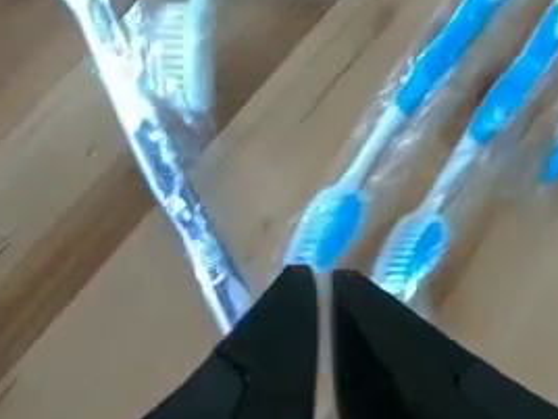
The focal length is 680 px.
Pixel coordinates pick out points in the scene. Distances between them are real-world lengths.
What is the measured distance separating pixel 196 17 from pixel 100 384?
10.6 centimetres

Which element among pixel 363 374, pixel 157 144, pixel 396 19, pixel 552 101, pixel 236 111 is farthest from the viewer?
pixel 552 101

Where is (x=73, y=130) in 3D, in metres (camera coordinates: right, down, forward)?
(-0.057, -0.022, 0.185)

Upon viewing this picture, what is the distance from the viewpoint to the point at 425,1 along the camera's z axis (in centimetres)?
22.8

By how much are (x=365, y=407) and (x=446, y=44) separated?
173 millimetres

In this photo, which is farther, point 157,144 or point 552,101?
point 552,101

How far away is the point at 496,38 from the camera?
238 mm

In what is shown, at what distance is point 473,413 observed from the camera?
6.2 centimetres

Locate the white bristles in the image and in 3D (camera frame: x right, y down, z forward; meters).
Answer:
[173,57], at (-0.029, -0.041, 0.181)

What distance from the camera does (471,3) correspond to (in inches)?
9.03

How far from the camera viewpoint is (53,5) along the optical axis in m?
0.181

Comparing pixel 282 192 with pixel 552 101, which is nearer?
pixel 282 192

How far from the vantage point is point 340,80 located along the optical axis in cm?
21.7

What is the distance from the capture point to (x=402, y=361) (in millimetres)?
73

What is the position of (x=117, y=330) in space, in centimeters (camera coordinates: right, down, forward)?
(-4.7, 3.5, 19.3)

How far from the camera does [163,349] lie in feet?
0.651

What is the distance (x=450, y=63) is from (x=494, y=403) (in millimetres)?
181

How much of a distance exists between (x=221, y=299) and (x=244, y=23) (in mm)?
83
